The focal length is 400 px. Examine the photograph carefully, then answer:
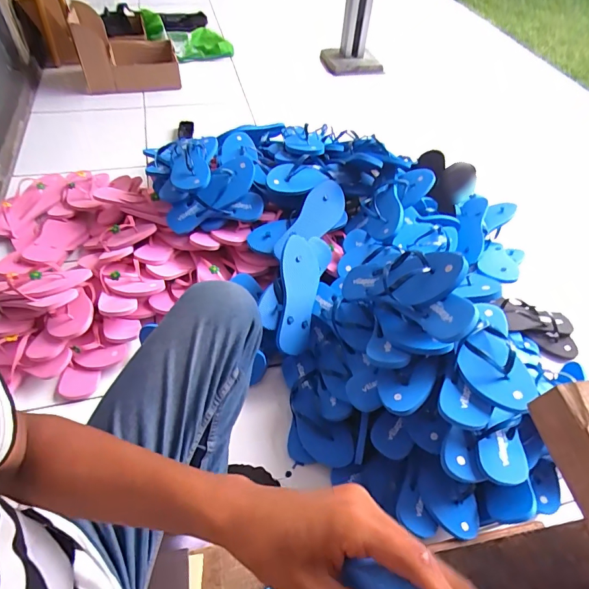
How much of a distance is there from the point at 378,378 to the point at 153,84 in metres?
1.385

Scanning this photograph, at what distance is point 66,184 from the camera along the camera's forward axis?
1048mm

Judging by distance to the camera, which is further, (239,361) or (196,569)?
(196,569)

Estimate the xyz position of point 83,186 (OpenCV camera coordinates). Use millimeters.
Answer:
(-554, -284, 1049)

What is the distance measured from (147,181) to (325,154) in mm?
501

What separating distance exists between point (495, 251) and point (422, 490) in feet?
2.233

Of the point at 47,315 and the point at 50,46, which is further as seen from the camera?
the point at 50,46

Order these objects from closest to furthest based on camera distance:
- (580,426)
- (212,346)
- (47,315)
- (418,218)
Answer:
(580,426), (212,346), (47,315), (418,218)

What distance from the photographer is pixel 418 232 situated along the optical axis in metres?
0.965

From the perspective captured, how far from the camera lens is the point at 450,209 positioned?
1190mm

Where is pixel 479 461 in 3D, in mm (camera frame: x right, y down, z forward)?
(274, 247, 589)

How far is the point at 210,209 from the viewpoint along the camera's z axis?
2.969ft

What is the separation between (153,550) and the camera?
456 mm

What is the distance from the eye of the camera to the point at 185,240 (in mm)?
904

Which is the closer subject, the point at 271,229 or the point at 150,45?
the point at 271,229

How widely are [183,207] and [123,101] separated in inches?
26.87

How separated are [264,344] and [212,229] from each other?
1.023 feet

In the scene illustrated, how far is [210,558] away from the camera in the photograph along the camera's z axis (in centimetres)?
56.7

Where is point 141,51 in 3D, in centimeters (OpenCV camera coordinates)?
(-53.0, -84.2, 138.4)

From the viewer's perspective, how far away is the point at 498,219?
109.8 centimetres

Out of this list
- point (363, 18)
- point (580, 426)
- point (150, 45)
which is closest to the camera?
point (580, 426)

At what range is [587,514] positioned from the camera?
239 mm

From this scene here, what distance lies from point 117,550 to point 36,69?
1.618m
